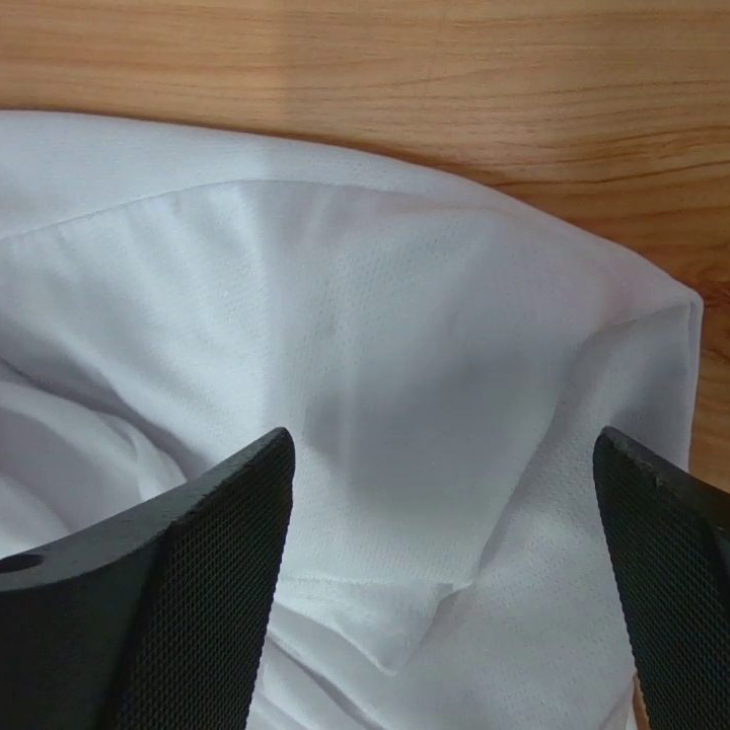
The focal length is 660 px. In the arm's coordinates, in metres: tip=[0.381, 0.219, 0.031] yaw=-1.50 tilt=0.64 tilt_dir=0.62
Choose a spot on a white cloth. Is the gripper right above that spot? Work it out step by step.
White cloth: pixel (419, 351)
Going straight down, the gripper lands at: (450, 434)
Offset right in the image ≈ -0.007 m
Offset up in the image ≈ 0.020 m
Image right, in the arm's axes = (cos(yaw), sin(yaw)) = (cos(-1.50), sin(-1.50)) = (0.071, -0.997)
Image up, in the arm's axes = (-sin(yaw), cos(yaw)) = (0.997, 0.071)
Move = offset right × image right + offset up × image up = -0.007 × (0.071, -0.997) + 0.020 × (0.997, 0.071) = (0.019, 0.008) m
Goal = tip + move = (0.381, 0.219) + (0.019, 0.008) = (0.400, 0.227) m
Length of the move = √(0.019² + 0.008²) = 0.021 m
Lined up (within 0.02 m)? 0.021 ≥ 0.02, so no
